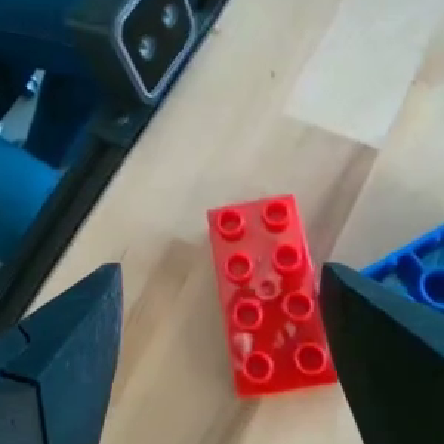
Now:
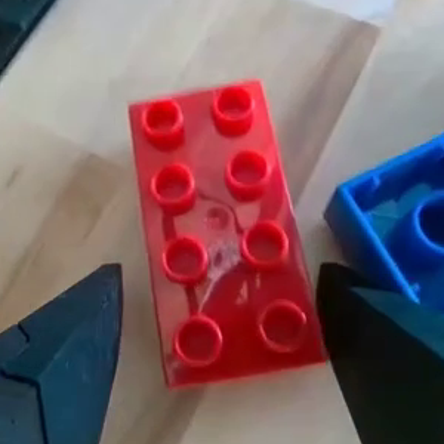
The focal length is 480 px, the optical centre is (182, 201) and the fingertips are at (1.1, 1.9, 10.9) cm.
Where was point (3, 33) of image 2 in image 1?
[110, 150]
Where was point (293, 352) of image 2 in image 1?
[317, 375]
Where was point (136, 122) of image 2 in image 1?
[213, 223]
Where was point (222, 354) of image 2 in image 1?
[272, 376]
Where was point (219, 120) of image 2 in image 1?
[267, 224]
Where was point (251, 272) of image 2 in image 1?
[289, 324]
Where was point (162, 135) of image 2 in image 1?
[230, 233]
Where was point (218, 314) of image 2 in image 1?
[269, 350]
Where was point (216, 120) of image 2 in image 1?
[265, 224]
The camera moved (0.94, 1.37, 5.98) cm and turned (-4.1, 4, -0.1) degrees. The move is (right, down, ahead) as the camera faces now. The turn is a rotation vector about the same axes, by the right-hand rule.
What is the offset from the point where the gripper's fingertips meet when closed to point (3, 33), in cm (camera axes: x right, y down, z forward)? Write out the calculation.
Match in image 1: (110, 150)
Lens distortion: small
Without the rotation = (110, 150) rotated by (4.1, -4, 0.1) degrees = (74, 114)
Disparity in y = 114 − 33 = 81 px
Pixels from centre = 114 − 201 = -87 px
Depth = (focal length × move down − pixels from centre × move ahead) / disparity = (480 × 1.37 − (-87) × 5.98) / 81 = (657.6 − (-520.26)) / 81 = 1177.86 / 81 = 14.5 cm
Right of the camera = (x − centre x) × depth / focal length = (3 − 182) × 14.5 / 480 = -5.4 cm
Down from the camera = (y − centre y) × depth / focal length = (33 − 201) × 14.5 / 480 = -5.1 cm
From the fingertips = (right, down, depth) − fingertips = (-5.4, -5.1, 14.5) − (1.1, 1.9, 10.9) = (-6.5, -7.0, 3.6) cm
Between the fingers? no
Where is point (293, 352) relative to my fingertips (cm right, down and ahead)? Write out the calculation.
Match in image 1: (317, 375)
Lens distortion: small
Without the rotation = (317, 375) rotated by (4.1, -4, 0.1) degrees = (279, 335)
Disparity in y = 335 − 352 = -17 px
Pixels from centre = 335 − 201 = 134 px
Depth = (focal length × move down − pixels from centre × move ahead) / disparity = (480 × 1.37 − 134 × 5.98) / (-17) = (657.6 − 801.32) / (-17) = -143.72 / (-17) = 8.5 cm
Right of the camera = (x − centre x) × depth / focal length = (293 − 182) × 8.5 / 480 = 2.0 cm
Down from the camera = (y − centre y) × depth / focal length = (352 − 201) × 8.5 / 480 = 2.7 cm
From the fingertips = (right, down, depth) − fingertips = (2.0, 2.7, 8.5) − (1.1, 1.9, 10.9) = (0.9, 0.8, -2.4) cm
Between the fingers? maybe
